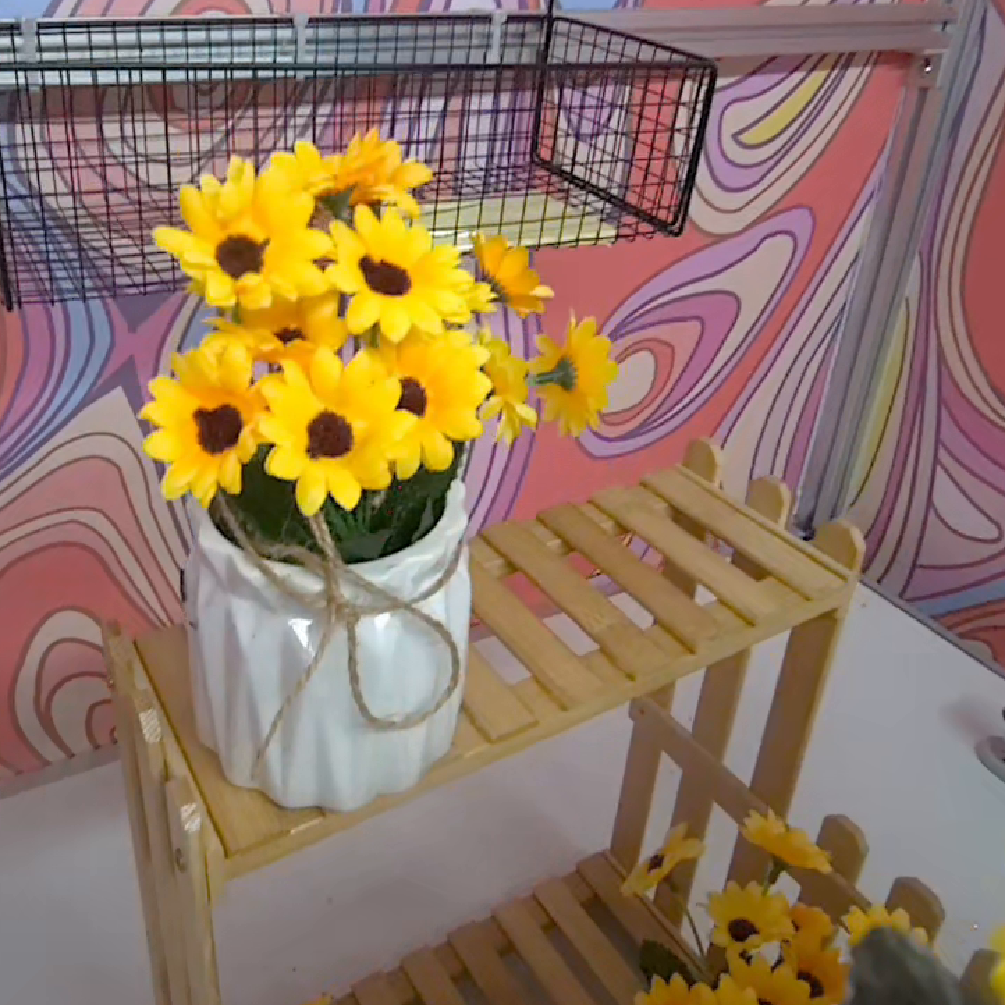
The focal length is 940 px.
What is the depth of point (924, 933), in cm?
35.9
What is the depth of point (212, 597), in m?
0.264
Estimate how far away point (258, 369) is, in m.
0.221
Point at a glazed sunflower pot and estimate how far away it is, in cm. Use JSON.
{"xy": [334, 762], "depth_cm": 27.3}
